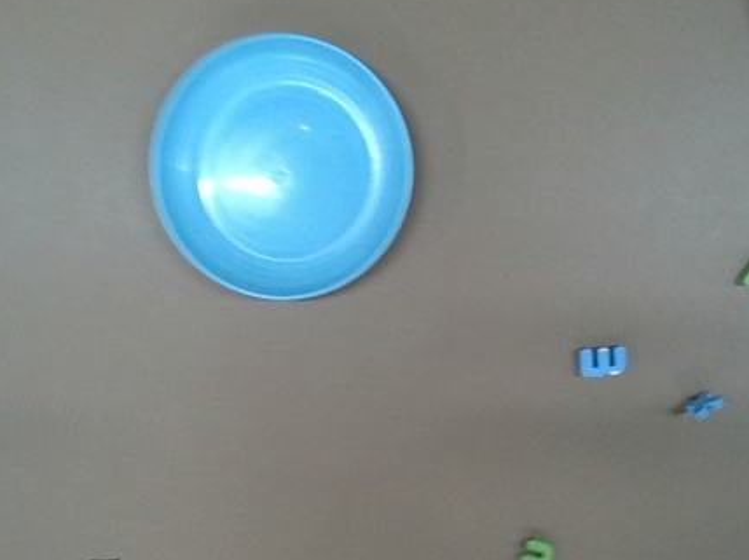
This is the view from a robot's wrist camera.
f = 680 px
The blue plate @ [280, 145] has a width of 20 cm.
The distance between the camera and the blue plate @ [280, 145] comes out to 53 cm.
